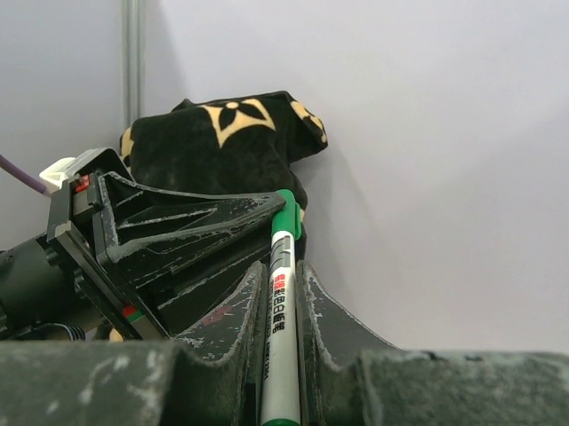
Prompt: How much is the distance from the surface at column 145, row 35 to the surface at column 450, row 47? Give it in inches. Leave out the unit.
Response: 24.8

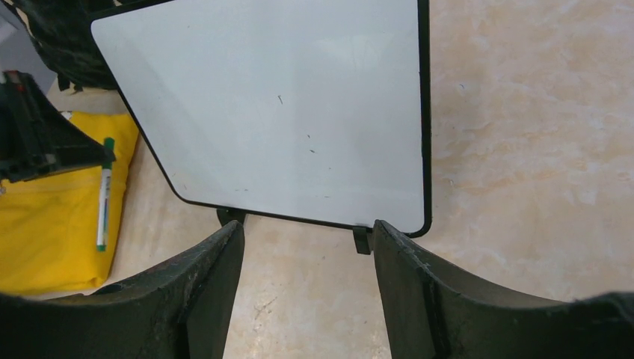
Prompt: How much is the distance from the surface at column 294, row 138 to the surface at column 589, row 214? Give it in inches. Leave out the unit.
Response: 9.8

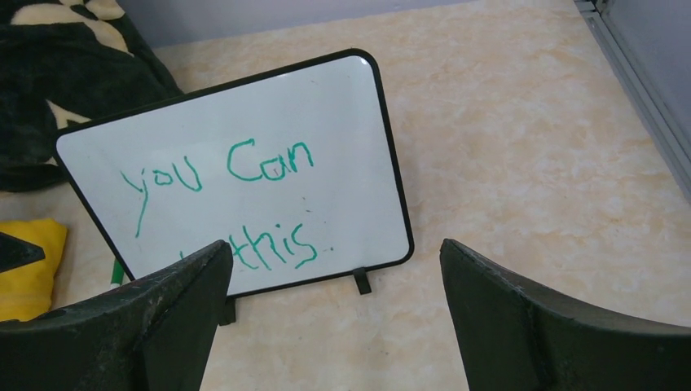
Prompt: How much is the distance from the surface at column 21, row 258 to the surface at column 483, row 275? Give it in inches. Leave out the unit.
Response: 16.3

